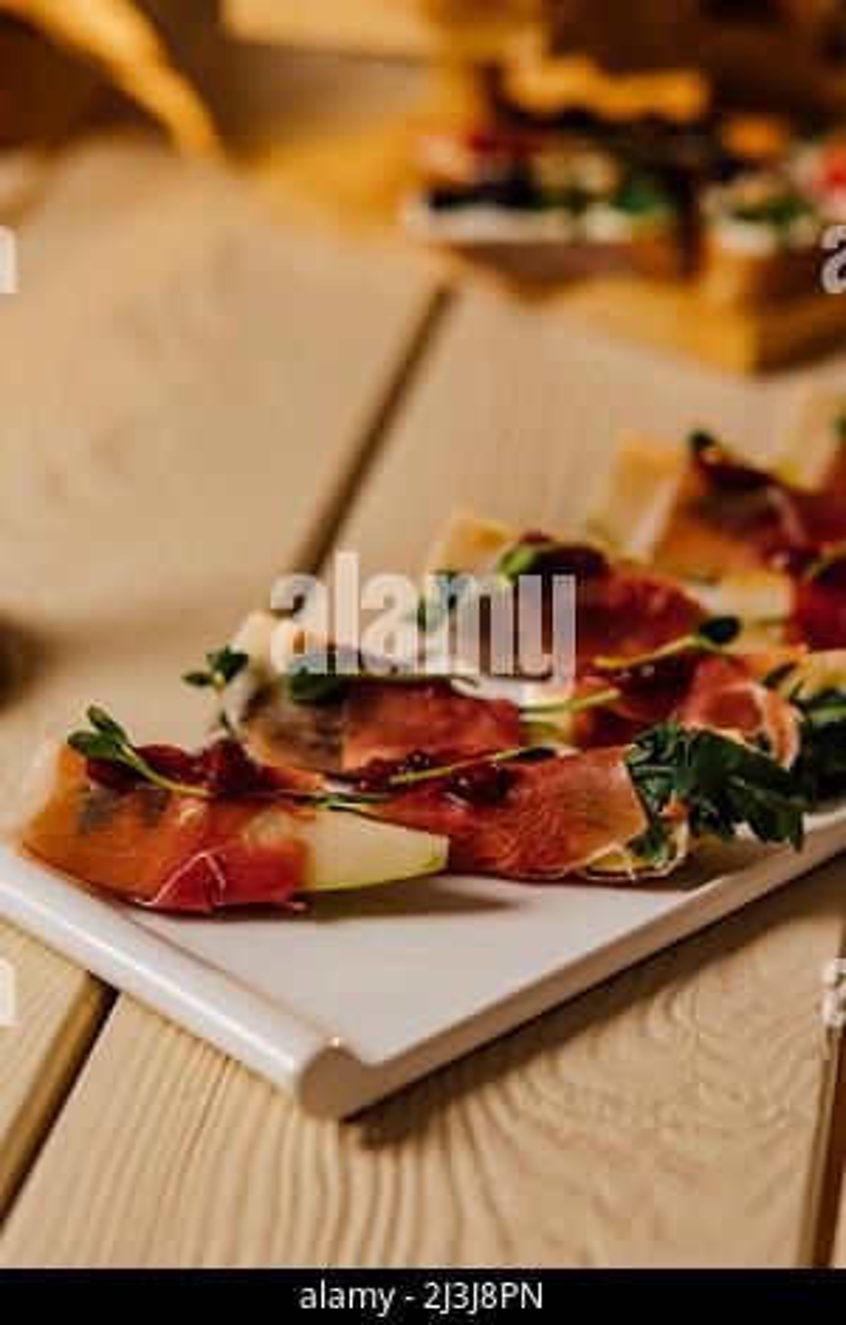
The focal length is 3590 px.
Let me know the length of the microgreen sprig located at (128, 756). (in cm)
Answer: close to 6.4 centimeters
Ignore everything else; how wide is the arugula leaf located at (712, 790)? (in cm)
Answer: The arugula leaf located at (712, 790): about 2.8 centimeters.
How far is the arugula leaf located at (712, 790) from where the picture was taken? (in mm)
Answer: The camera is 711 millimeters from the arugula leaf located at (712, 790).
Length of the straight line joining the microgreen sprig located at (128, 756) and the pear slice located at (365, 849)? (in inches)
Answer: Around 2.0 inches, point to point.
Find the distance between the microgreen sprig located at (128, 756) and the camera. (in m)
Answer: Roughly 0.716 meters from the viewpoint.
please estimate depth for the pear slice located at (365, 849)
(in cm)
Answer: About 70.5 centimeters from the camera.
